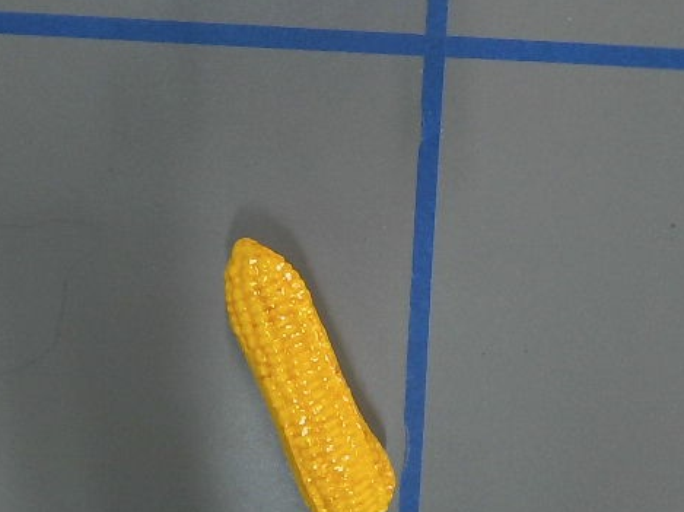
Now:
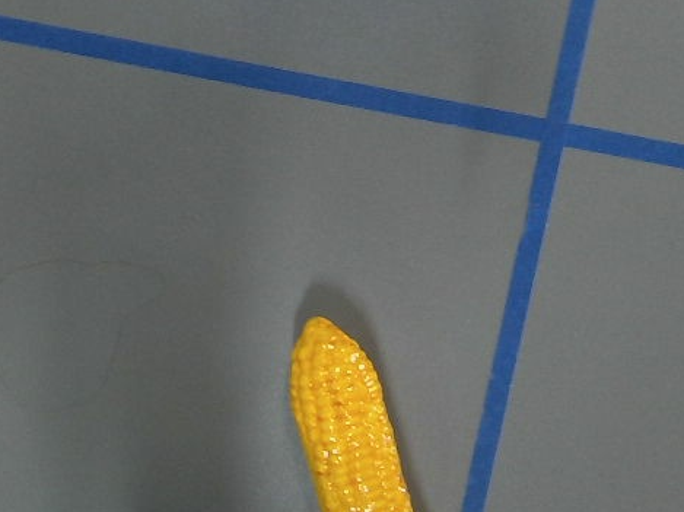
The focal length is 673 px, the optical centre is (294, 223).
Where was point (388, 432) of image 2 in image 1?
[319, 329]
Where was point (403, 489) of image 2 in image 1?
[340, 378]
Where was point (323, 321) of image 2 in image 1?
[247, 240]
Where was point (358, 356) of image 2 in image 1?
[283, 266]
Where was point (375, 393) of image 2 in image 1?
[303, 295]
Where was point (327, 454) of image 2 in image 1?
[266, 357]
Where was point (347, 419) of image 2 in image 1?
[280, 321]
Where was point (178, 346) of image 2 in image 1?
[125, 288]
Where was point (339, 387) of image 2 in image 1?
[268, 294]
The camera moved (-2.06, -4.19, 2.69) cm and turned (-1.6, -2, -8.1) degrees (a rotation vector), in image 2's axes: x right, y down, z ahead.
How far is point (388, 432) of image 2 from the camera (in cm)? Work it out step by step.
In image 1: (319, 329)
Lens distortion: small
Without the rotation = (319, 329) rotated by (1.6, 2, 8.1) degrees = (329, 314)
Parallax in y = 314 - 432 = -118 px
Pixels from centre = 314 - 223 = 91 px
Depth = (focal length × move down - pixels from centre × move ahead) / parallax = (673 × (-4.19) - 91 × 2.69) / (-118) = (-2819.87 - 244.79) / (-118) = -3064.66 / (-118) = 26.0 cm
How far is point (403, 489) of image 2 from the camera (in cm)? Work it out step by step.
In image 1: (340, 378)
Lens distortion: small
Without the rotation = (340, 378) rotated by (1.6, 2, 8.1) degrees = (342, 365)
Parallax in y = 365 - 489 = -124 px
Pixels from centre = 365 - 223 = 142 px
Depth = (focal length × move down - pixels from centre × move ahead) / parallax = (673 × (-4.19) - 142 × 2.69) / (-124) = (-2819.87 - 381.98) / (-124) = -3201.85 / (-124) = 25.8 cm
